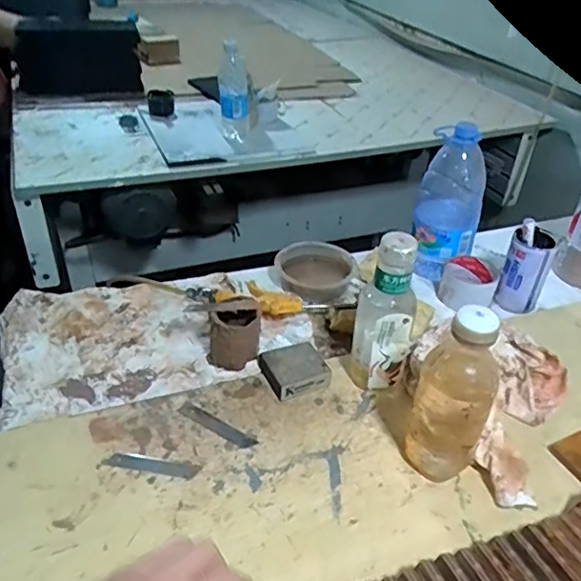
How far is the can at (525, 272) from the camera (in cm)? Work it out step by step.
Opposite edges: (534, 221), (504, 310)
Actual span ≈ 14.2 cm
Span in the image = √((534 − 504)² + (310 − 221)²) = 94 px
Focal length ≈ 560 px
Depth = focal length × actual span ÷ span in the image = 560 × 14.2 ÷ 94 = 84.6 cm
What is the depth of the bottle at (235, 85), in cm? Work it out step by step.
Opposite edges: (229, 39), (237, 143)
Actual span ≈ 22.4 cm
Span in the image = √((237 − 229)² + (143 − 39)²) = 104 px
Depth = focal length × actual span ÷ span in the image = 560 × 22.4 ÷ 104 = 120.6 cm
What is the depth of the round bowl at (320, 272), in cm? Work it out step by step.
Opposite edges: (274, 273), (357, 273)
Actual span ≈ 13.1 cm
Span in the image = 357 − 274 = 83 px
Depth = focal length × actual span ÷ span in the image = 560 × 13.1 ÷ 83 = 88.4 cm
